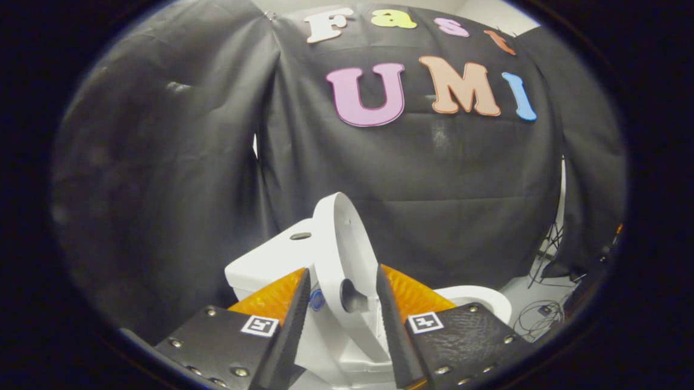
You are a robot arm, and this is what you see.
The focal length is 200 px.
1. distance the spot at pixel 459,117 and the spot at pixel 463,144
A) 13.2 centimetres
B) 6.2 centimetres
A)
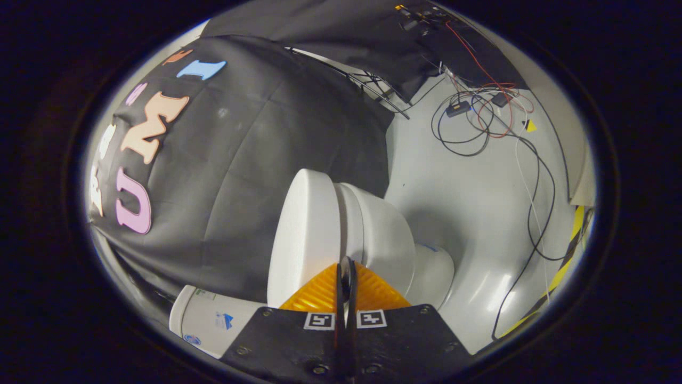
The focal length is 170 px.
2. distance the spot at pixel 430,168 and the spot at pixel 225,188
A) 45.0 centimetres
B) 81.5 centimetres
B)
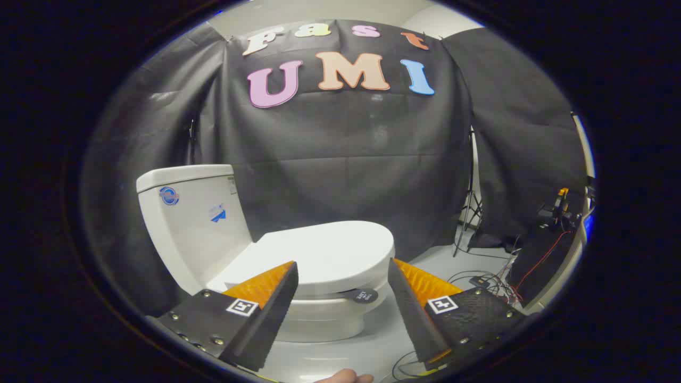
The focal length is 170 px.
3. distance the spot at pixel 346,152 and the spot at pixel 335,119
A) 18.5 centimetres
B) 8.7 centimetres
A)
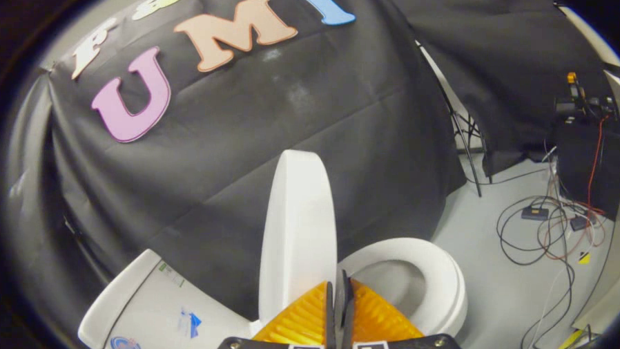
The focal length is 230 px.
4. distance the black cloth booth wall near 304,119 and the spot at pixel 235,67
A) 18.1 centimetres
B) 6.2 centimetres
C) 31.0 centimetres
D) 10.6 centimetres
C)
